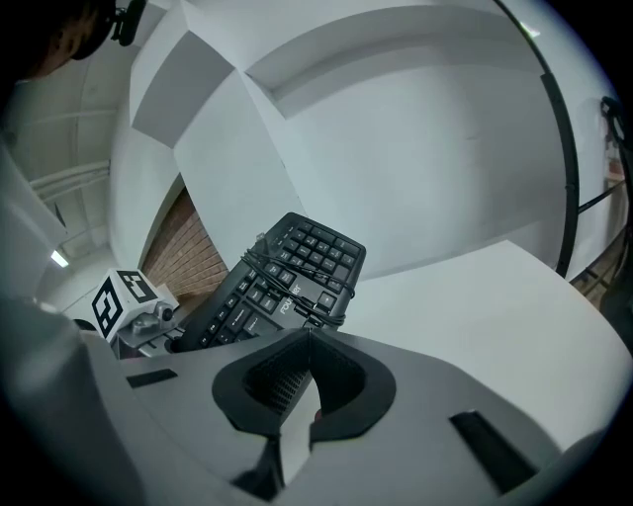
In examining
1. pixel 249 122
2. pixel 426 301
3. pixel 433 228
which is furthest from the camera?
pixel 433 228

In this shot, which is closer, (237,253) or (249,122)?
(249,122)

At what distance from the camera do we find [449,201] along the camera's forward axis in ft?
1.252

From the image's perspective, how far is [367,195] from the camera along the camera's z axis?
0.461 metres

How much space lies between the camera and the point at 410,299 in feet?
0.868

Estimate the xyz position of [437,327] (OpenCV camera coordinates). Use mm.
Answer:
(196, 122, 186)

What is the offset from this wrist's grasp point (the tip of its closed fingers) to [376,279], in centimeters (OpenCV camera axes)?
(16.6, 1.9, 26.6)

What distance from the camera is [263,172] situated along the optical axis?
0.345 metres

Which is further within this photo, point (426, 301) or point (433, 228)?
point (433, 228)

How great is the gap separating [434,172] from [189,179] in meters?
0.840

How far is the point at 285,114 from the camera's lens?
406 mm

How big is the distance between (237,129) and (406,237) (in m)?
0.619

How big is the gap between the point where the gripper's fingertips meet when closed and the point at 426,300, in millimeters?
263

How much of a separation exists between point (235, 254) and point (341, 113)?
0.592m

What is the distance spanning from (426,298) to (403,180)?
362 millimetres

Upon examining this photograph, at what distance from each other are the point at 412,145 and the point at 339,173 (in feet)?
0.822

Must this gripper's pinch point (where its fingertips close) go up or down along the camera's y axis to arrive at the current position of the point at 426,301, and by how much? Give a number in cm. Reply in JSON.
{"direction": "down", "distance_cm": 4.3}

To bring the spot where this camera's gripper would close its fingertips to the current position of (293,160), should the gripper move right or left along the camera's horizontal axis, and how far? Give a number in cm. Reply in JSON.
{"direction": "left", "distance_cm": 5.4}

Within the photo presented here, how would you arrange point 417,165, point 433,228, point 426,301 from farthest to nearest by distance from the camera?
point 433,228
point 417,165
point 426,301

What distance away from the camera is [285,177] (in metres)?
0.337

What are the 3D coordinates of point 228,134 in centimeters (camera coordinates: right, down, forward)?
(-24.2, -32.8, 32.1)

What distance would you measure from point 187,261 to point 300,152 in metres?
1.159

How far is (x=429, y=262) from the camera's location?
1.592 ft

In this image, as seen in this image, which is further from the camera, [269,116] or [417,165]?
[417,165]

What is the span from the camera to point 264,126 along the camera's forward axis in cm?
29.3

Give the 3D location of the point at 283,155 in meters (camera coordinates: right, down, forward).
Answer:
(-0.080, -0.238, 0.330)

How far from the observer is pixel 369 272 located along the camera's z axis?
1.891 ft
